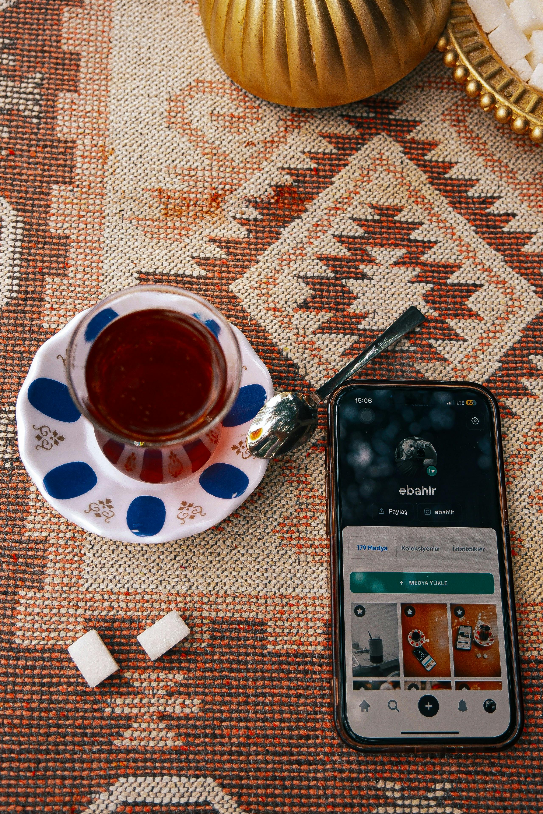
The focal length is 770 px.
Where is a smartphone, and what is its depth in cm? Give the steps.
Pixel: (421, 566)
Edge pixels: (408, 384), (437, 749)
Apparent span = √((437 - 408)² + (749 - 384)²) = 366 px
Real span ≈ 15.4 cm
Depth = focal length × real span / apparent span = 770 × 15.4 / 366 = 32.4 cm
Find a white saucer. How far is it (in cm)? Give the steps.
Pixel: (117, 488)
Edge pixels: (20, 436), (259, 483)
Apparent span = √((259 - 20)² + (483 - 436)²) = 244 px
Real span ≈ 9.8 cm
Depth = focal length × real span / apparent span = 770 × 9.8 / 244 = 30.9 cm
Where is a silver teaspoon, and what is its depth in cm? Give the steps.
Pixel: (302, 408)
Edge pixels: (250, 452), (419, 312)
Apparent span = √((419 - 250)² + (452 - 312)²) = 219 px
Real span ≈ 9.2 cm
Depth = focal length × real span / apparent span = 770 × 9.2 / 219 = 32.3 cm
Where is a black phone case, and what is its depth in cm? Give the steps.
Pixel: (505, 591)
Edge pixels: (404, 382), (436, 750)
Apparent span = √((436 - 404)² + (750 - 382)²) = 369 px
Real span ≈ 15.1 cm
Depth = focal length × real span / apparent span = 770 × 15.1 / 369 = 31.5 cm
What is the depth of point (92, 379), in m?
0.292
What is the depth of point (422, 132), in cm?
37.6
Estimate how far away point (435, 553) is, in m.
0.323
